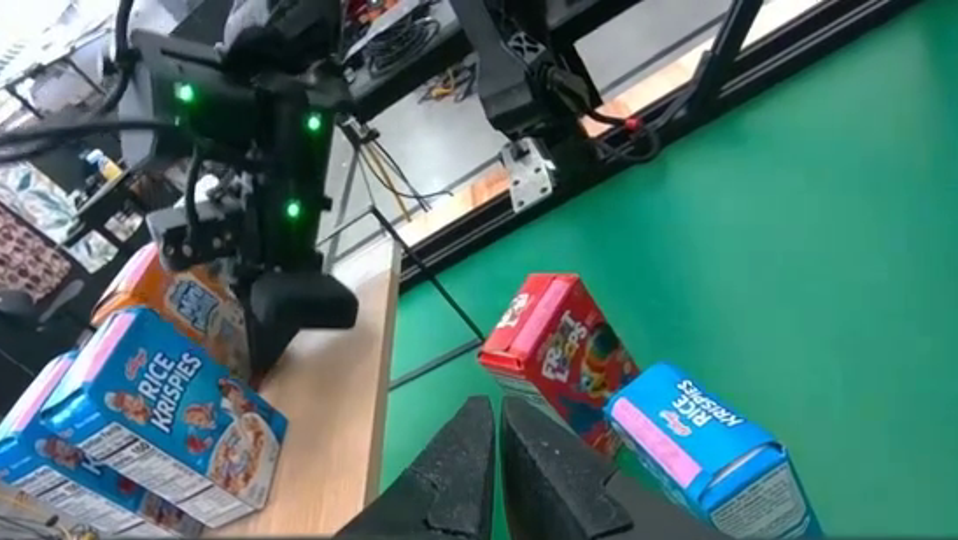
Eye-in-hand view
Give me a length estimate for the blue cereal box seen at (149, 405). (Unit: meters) That's around 0.129 m.
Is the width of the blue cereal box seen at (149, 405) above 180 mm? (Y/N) N
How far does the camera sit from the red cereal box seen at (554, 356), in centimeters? About 34.6 cm from the camera.
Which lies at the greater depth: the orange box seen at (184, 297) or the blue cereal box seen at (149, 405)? The orange box.
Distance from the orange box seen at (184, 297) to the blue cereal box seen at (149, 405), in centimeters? My estimate is 14.8 cm.
